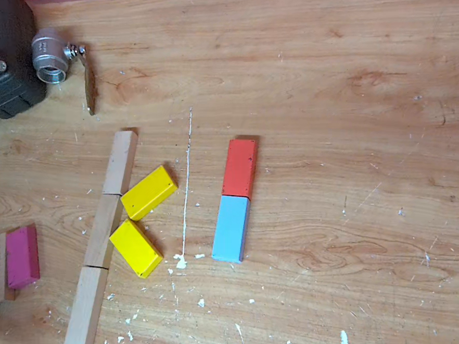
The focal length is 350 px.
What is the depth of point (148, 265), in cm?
36.2
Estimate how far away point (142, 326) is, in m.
0.36
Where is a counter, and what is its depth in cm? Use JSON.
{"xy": [451, 195], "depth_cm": 32.9}
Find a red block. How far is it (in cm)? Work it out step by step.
Pixel: (239, 167)
Edges: (236, 196), (244, 139)
Apparent size = sqrt((244 - 236)^2 + (196 - 139)^2) = 58 px
Real size: about 6.1 cm
Depth = focal length * real size / apparent size = 350 * 6.1 / 58 = 36.8 cm
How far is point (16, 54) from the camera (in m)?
0.46
